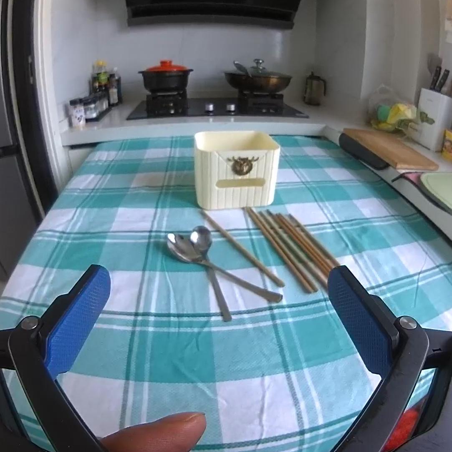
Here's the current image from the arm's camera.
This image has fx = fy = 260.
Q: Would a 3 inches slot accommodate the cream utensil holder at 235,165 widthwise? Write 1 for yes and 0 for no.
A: 0
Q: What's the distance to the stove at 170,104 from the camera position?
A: ~41.7 inches
